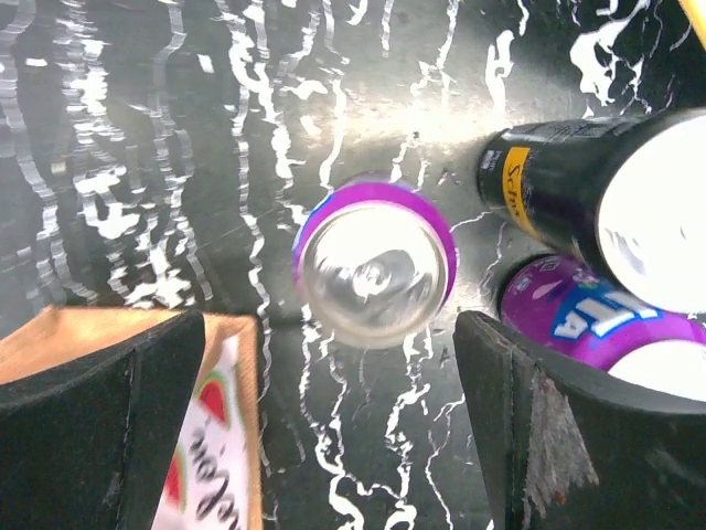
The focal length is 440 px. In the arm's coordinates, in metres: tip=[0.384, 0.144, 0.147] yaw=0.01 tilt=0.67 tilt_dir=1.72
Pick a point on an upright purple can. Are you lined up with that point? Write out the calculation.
Upright purple can: at (375, 264)
Where the gripper would land if it went straight down: (334, 307)
Gap right in the picture ≈ 0.015 m
Gap up in the picture ≈ 0.017 m
Picture right, in the arm's axes = (cos(yaw), sin(yaw)) = (cos(0.01), sin(0.01)) = (1.000, 0.010)
Picture up, in the arm's axes = (-sin(yaw), cos(yaw)) = (-0.010, 1.000)
Move = gap right × picture right + gap up × picture up = 0.015 × (1.000, 0.010) + 0.017 × (-0.010, 1.000) = (0.015, 0.017) m
New position = tip + move = (0.384, 0.144) + (0.015, 0.017) = (0.399, 0.161) m
Length of the move = √(0.015² + 0.017²) = 0.023 m
Lined up (within 0.02 m)? 0.023 ≥ 0.02, so no
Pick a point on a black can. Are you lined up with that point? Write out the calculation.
Black can: at (585, 182)
Where the gripper would land if it went straight down: (334, 307)
Gap right in the picture ≈ 0.076 m
Gap up in the picture ≈ 0.046 m
Picture right, in the arm's axes = (cos(yaw), sin(yaw)) = (cos(0.01), sin(0.01)) = (1.000, 0.010)
Picture up, in the arm's axes = (-sin(yaw), cos(yaw)) = (-0.010, 1.000)
Move = gap right × picture right + gap up × picture up = 0.076 × (1.000, 0.010) + 0.046 × (-0.010, 1.000) = (0.076, 0.047) m
New position = tip + move = (0.384, 0.144) + (0.076, 0.047) = (0.460, 0.191) m
Length of the move = √(0.076² + 0.047²) = 0.089 m
Lined up (within 0.02 m)? 0.089 ≥ 0.02, so no
